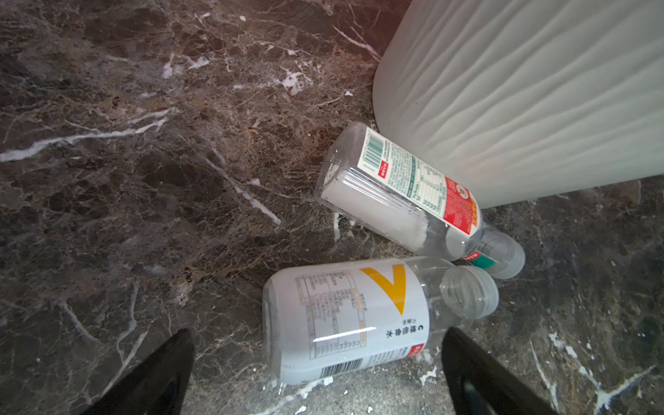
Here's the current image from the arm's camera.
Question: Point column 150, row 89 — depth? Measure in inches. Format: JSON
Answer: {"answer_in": 8.4}

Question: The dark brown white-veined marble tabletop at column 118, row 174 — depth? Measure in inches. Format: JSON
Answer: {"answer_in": 7.6}

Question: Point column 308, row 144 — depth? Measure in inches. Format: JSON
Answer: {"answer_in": 9.9}

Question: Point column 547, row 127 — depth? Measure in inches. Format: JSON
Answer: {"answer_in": 6.2}

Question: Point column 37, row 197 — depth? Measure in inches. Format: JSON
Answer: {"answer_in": 6.8}

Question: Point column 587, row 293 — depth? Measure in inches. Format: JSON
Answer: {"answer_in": 12.7}

